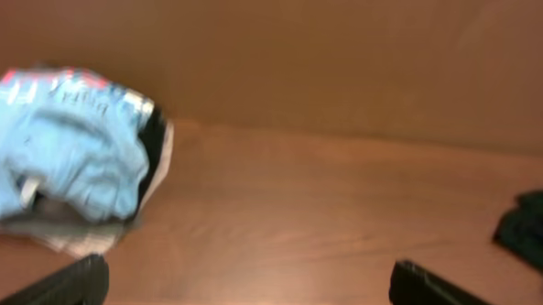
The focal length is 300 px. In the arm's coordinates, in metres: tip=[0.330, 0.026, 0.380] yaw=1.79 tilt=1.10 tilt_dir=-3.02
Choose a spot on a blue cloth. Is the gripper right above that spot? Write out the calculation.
Blue cloth: pixel (53, 124)
Spot straight below the gripper: below the image
Gap right in the image ≈ -0.216 m
Gap up in the image ≈ 0.239 m
Image right, in the arm's axes = (cos(yaw), sin(yaw)) = (cos(1.79), sin(1.79)) = (-0.217, 0.976)
Image up, in the arm's axes = (-sin(yaw), cos(yaw)) = (-0.976, -0.217)
Move = gap right × image right + gap up × image up = -0.216 × (-0.217, 0.976) + 0.239 × (-0.976, -0.217) = (-0.186, -0.263) m
Target = tip + move = (0.330, 0.026) + (-0.186, -0.263) = (0.144, -0.237) m
Length of the move = √((-0.186)² + (-0.263)²) = 0.322 m
Lined up (within 0.02 m)? 0.322 ≥ 0.02, so no
